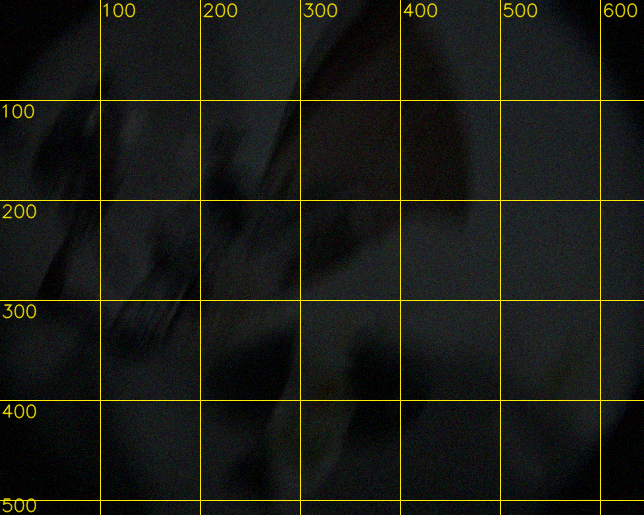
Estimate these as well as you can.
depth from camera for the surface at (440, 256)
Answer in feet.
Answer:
around 0.8 feet
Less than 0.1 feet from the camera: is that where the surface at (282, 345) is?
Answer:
no
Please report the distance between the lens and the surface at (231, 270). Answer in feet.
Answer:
around 9.1 feet
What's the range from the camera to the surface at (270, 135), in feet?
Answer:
around 4.3 feet
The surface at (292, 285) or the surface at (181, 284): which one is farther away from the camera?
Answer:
the surface at (181, 284)
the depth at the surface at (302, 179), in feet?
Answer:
around 5.9 feet
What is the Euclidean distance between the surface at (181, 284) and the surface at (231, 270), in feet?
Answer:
around 3.2 feet
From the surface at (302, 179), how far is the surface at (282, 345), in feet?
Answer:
around 6.6 feet
